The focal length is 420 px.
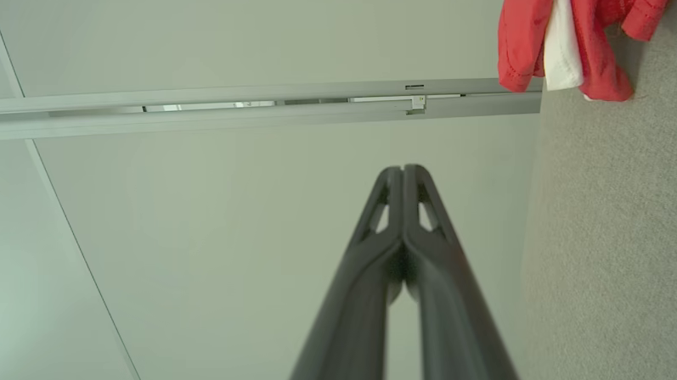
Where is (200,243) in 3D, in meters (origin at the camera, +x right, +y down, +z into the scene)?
(-0.280, 0.109, 0.935)

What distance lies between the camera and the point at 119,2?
711mm

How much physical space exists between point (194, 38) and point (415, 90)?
0.39 meters

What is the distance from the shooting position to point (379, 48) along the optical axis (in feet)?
2.29

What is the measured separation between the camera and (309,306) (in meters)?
0.98

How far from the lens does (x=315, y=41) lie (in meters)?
0.71

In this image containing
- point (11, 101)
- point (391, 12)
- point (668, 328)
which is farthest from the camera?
point (11, 101)

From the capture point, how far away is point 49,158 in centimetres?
87.5

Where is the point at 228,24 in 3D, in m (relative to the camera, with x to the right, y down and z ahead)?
(-0.182, -0.281, 0.709)

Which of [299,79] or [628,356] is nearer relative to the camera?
[628,356]

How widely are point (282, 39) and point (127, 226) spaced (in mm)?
520

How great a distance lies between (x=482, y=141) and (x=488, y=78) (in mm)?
118

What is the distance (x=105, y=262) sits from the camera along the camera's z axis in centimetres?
98.7

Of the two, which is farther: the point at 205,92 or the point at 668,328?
the point at 205,92

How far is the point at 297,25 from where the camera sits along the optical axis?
697mm

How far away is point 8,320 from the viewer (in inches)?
43.67

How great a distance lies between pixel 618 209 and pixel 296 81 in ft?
2.00

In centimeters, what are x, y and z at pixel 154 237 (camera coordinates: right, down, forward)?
(-37.6, 9.4, 93.9)

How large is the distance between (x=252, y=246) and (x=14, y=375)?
0.80 meters

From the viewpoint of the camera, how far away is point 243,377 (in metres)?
1.11

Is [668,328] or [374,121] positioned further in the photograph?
[374,121]

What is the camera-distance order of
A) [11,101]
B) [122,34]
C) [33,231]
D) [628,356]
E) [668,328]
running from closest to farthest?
[668,328], [628,356], [122,34], [11,101], [33,231]

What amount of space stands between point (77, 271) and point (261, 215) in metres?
0.45
